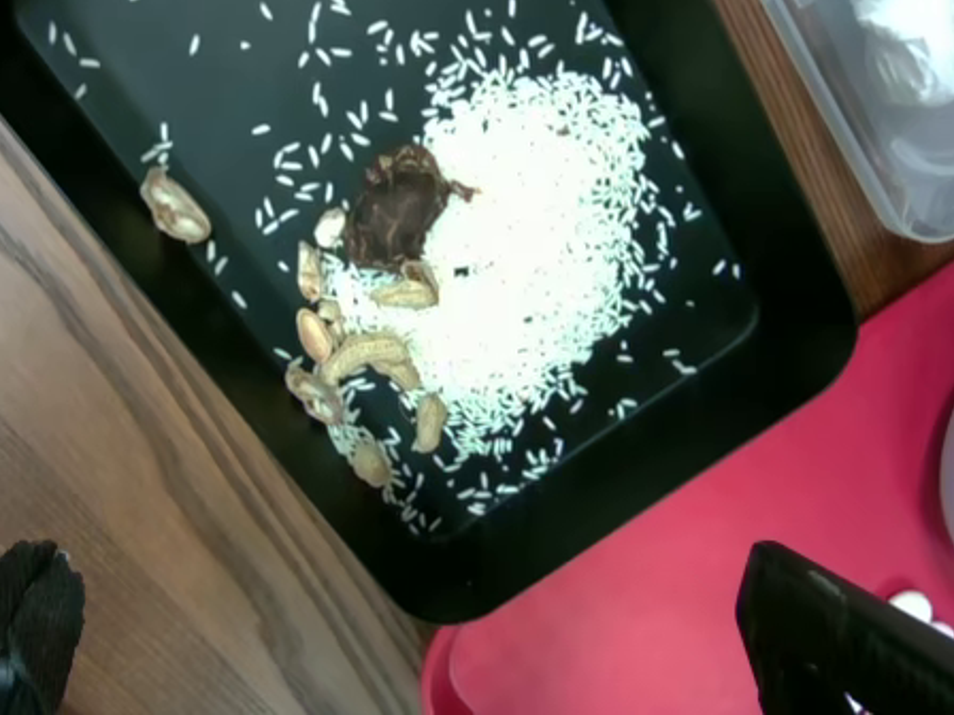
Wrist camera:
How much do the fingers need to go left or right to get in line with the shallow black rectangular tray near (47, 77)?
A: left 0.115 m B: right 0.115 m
A: left 0.115 m

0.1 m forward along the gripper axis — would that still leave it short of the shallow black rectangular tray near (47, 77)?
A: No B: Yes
B: Yes

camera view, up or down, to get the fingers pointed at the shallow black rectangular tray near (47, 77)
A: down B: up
B: up

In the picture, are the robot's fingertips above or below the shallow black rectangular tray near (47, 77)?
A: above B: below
B: below

